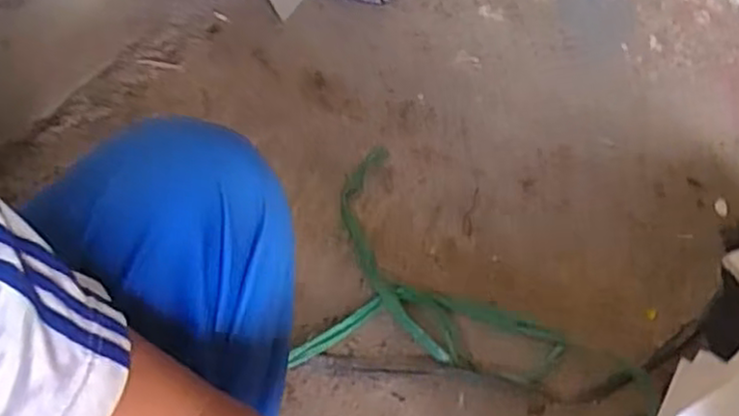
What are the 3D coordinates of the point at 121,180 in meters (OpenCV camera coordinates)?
(-0.167, -0.019, 0.497)

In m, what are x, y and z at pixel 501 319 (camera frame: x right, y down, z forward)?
(0.173, 0.146, 0.923)

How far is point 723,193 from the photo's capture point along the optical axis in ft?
3.496

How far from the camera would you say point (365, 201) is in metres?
1.027

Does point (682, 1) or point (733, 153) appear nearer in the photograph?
point (733, 153)

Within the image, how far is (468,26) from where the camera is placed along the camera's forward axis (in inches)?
50.98

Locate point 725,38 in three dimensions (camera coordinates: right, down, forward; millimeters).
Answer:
(692, -330, 1299)

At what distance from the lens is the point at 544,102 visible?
3.914 feet

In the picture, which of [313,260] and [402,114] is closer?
[313,260]

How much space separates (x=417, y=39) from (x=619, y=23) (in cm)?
41.3

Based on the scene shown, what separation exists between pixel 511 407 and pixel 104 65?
770 millimetres

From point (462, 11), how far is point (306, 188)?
1.654 feet

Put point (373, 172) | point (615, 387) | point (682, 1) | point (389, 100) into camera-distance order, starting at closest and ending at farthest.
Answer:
1. point (615, 387)
2. point (373, 172)
3. point (389, 100)
4. point (682, 1)

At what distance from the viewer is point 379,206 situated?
1.028 metres

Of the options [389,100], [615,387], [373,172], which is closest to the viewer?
[615,387]

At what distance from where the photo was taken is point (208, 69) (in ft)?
4.125

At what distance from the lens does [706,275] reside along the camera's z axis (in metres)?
0.982

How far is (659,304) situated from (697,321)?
5.5cm

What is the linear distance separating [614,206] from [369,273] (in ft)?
1.303

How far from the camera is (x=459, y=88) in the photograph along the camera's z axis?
119.3 cm

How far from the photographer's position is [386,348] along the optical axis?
0.897 meters

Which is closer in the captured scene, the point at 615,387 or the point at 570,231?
the point at 615,387

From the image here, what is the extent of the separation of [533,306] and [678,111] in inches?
19.61
